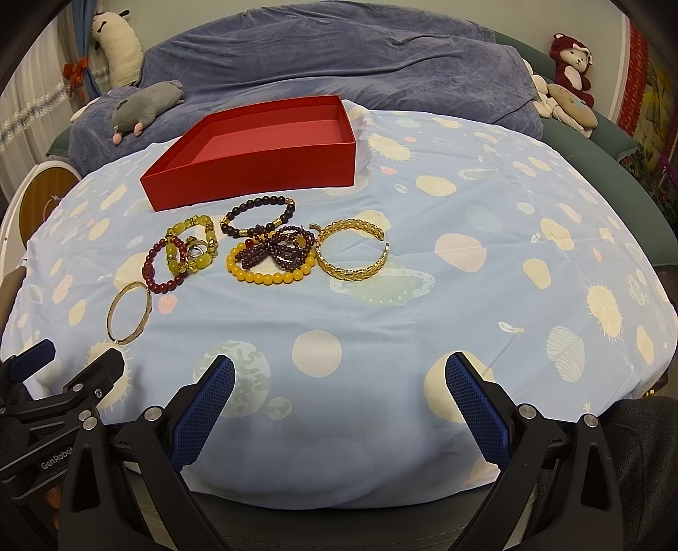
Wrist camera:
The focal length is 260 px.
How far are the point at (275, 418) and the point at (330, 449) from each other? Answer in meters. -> 0.03 m
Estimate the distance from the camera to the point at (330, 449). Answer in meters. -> 0.12 m
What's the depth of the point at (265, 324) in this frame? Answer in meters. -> 0.16 m
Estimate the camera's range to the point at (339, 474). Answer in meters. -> 0.11 m
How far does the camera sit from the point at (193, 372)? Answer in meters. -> 0.14 m
